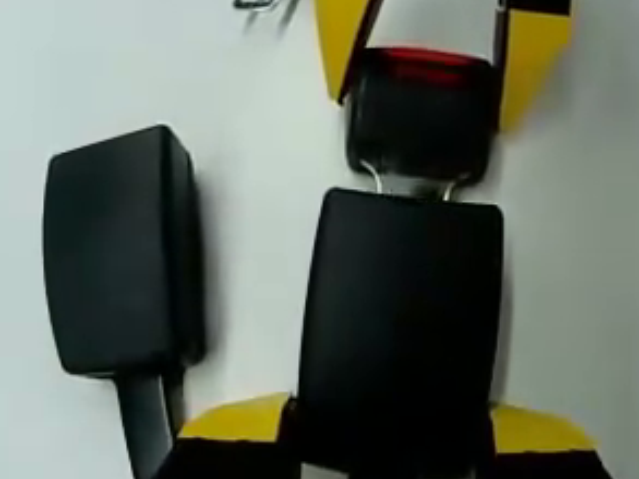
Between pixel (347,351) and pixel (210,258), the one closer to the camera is pixel (347,351).
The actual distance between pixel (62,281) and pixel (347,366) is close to 9.2 centimeters.
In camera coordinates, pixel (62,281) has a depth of 13.0 centimeters.
